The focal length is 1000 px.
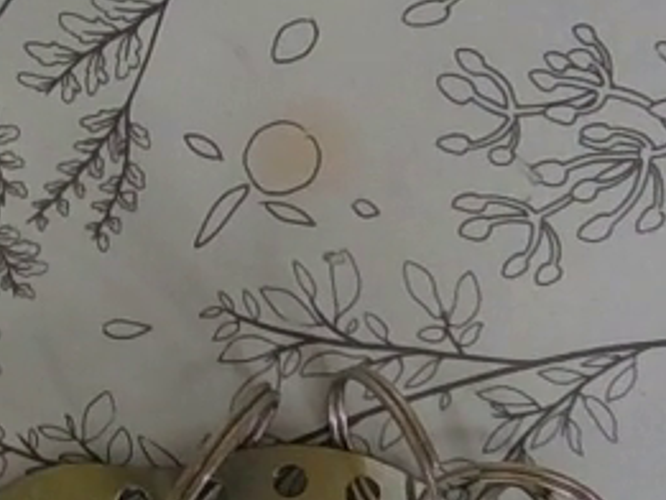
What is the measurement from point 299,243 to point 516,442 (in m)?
0.04

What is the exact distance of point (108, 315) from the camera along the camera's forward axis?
11.8 centimetres

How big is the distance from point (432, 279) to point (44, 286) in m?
0.05

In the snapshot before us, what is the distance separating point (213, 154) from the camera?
0.12 metres

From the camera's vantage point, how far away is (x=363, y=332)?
12.3 centimetres

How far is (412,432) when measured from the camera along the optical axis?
125 mm

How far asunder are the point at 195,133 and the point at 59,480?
0.149 ft

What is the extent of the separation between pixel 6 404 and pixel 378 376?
1.79 inches

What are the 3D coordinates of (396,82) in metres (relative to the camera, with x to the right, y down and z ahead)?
(0.007, -0.020, 0.120)

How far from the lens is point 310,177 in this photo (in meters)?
0.12

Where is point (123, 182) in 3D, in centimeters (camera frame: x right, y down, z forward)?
(-2.5, -0.8, 11.6)

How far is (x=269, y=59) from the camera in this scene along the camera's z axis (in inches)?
4.61

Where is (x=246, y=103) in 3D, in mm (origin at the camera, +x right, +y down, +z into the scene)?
(-10, -17, 117)

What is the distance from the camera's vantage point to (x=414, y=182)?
0.400 ft

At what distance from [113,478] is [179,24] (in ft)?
0.18

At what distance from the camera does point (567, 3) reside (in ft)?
0.40

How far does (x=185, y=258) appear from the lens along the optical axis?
0.12 meters
